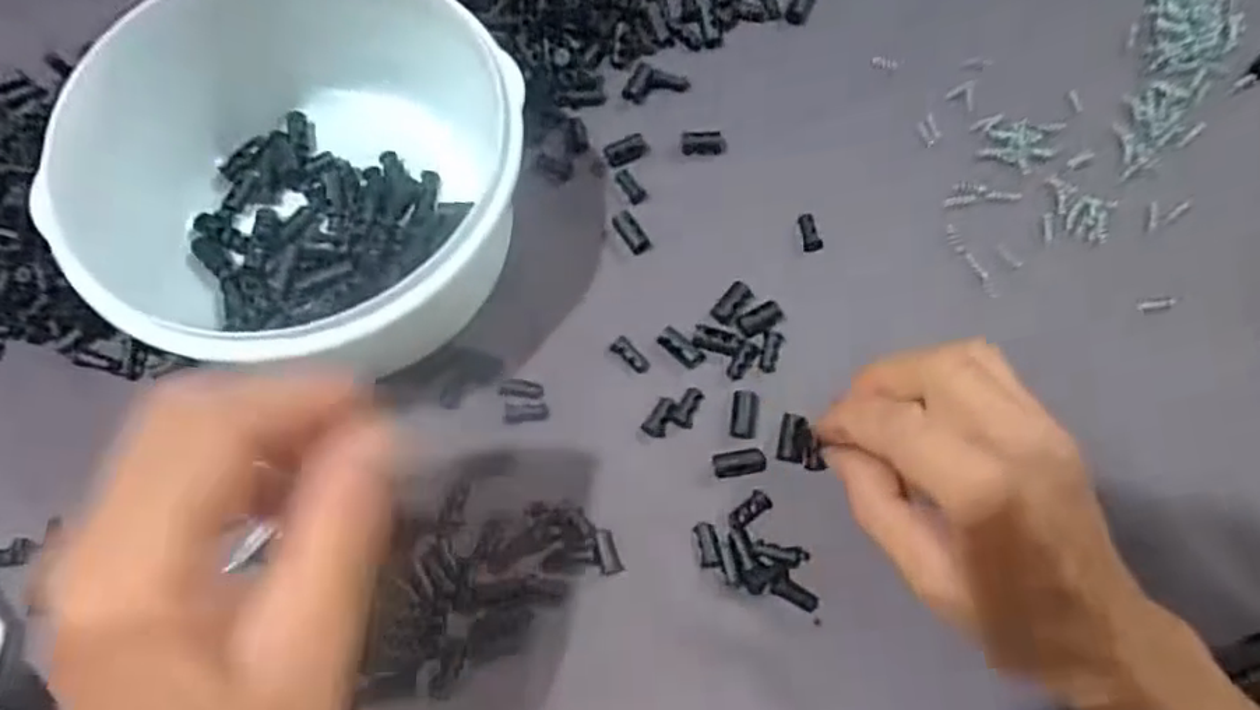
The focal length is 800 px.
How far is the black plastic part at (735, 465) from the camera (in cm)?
31.4
